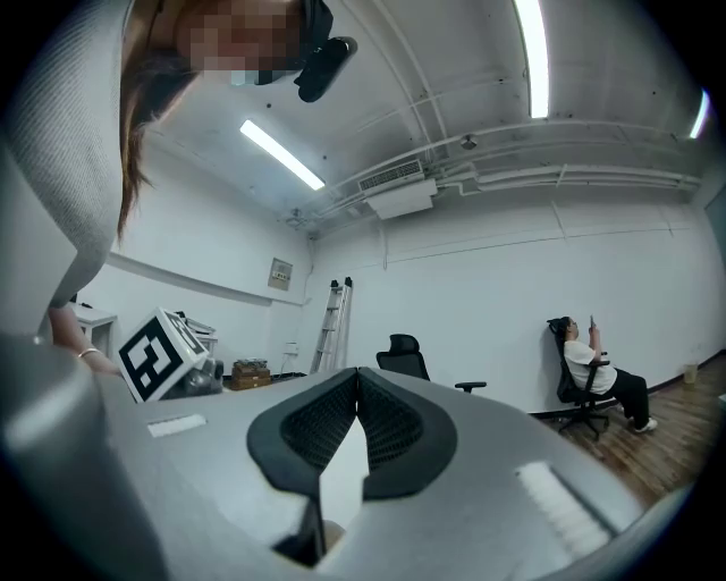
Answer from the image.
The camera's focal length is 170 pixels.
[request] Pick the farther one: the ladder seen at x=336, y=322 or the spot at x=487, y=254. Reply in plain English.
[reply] Given the ladder seen at x=336, y=322 and the spot at x=487, y=254, the farther one from the lens is the ladder seen at x=336, y=322.
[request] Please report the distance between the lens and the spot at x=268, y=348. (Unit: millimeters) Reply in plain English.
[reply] From the viewpoint of this photo, the spot at x=268, y=348 is 2592 mm away.
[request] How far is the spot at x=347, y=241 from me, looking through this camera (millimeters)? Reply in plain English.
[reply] Measured from the camera, the spot at x=347, y=241 is 3133 mm away.
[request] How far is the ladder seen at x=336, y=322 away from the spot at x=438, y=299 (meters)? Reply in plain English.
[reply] The straight-line distance between the ladder seen at x=336, y=322 and the spot at x=438, y=299 is 1.493 m.
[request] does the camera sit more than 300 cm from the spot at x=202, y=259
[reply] no
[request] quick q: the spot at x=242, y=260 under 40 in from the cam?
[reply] no
